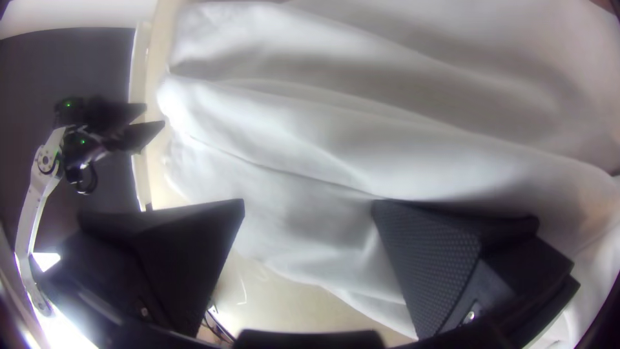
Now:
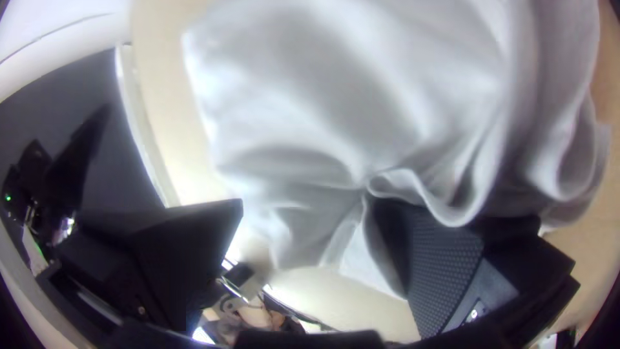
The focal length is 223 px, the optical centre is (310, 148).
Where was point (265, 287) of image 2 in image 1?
[211, 310]
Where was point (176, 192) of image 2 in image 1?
[149, 184]
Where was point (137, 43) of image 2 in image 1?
[156, 21]
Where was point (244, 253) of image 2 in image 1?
hidden
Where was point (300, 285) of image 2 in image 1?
[247, 318]
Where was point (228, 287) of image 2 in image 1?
hidden
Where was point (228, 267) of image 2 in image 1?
hidden
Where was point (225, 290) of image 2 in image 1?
hidden
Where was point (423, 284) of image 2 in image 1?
on the gripper
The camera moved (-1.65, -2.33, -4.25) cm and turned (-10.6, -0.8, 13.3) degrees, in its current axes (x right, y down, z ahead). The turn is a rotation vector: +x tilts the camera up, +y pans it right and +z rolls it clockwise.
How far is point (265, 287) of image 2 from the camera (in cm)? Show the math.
Match in image 1: (211, 310)
Lens distortion: too large to triangulate
Estimated depth ≈ 43.2 cm
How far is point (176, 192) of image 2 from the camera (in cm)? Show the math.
Match in image 1: (149, 184)
Lens distortion: too large to triangulate
Estimated depth ≈ 52.1 cm
